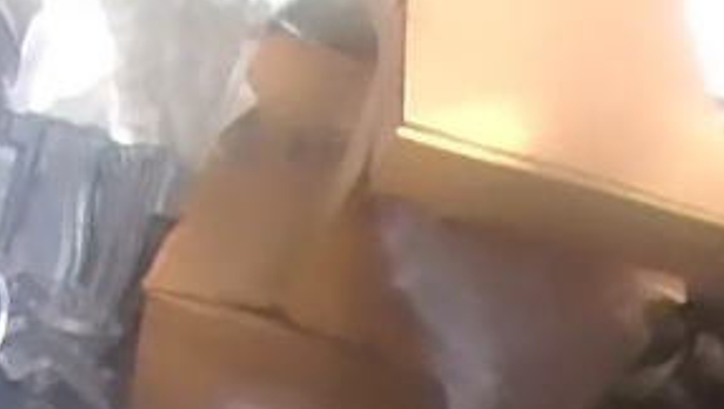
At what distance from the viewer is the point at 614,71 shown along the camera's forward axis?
101.1cm

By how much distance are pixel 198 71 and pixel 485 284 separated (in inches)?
9.78

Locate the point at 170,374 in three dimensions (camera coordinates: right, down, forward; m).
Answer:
(-0.127, 0.113, 0.969)

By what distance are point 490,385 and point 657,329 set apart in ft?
0.32

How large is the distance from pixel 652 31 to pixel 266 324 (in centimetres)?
33.0

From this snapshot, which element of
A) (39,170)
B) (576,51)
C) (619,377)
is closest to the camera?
(619,377)

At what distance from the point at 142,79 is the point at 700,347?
0.39 m

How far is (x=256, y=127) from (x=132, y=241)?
19.4 centimetres

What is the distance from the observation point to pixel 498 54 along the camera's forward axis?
3.217 feet

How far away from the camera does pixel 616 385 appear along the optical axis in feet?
2.69

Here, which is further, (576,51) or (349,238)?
(576,51)

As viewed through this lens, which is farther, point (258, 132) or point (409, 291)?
point (258, 132)

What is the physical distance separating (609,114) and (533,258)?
0.28 m

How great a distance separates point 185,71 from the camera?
943 mm

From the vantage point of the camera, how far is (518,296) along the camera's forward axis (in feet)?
2.65

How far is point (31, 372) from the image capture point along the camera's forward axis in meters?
0.81

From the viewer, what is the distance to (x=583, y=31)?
987mm

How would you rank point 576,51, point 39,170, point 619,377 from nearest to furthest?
point 619,377
point 39,170
point 576,51

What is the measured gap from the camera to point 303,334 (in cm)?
91.2

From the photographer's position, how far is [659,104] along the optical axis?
1038 millimetres

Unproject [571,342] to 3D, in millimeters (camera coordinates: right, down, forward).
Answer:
(115, 76, 827)

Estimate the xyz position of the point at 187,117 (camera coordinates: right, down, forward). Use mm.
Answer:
(-114, -57, 965)

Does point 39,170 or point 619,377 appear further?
point 39,170
